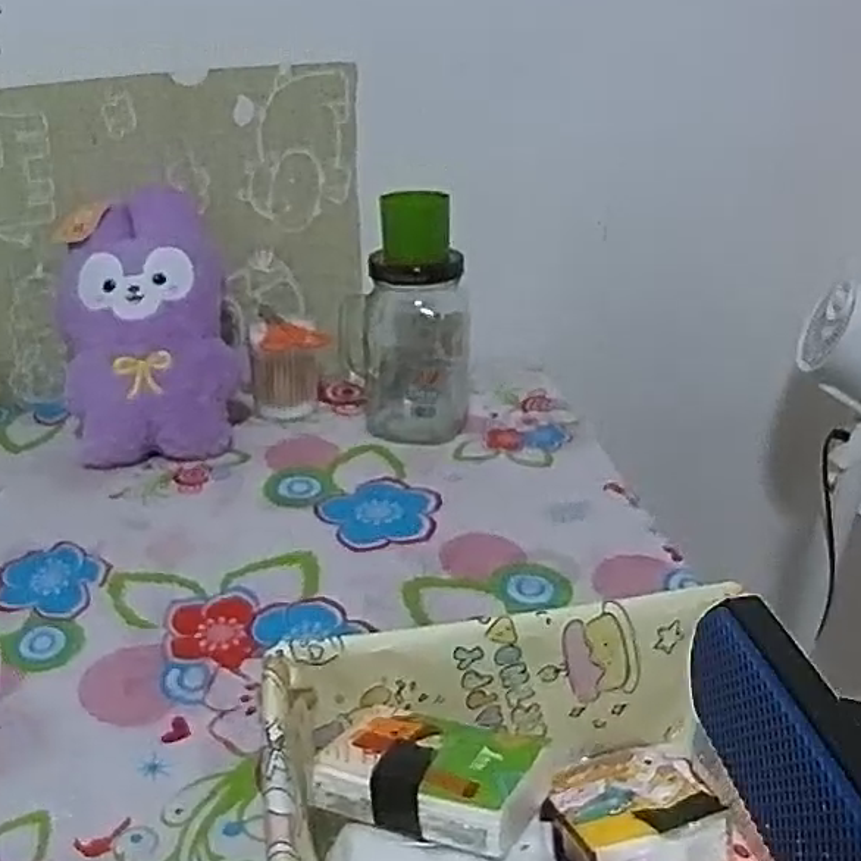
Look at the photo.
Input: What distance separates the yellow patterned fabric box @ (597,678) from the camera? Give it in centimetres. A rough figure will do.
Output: 34 centimetres
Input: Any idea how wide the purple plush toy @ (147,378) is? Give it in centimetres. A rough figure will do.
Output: 12 centimetres
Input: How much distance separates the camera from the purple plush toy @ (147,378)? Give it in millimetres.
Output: 666 millimetres
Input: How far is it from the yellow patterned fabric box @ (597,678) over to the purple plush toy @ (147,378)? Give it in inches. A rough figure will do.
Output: 17 inches
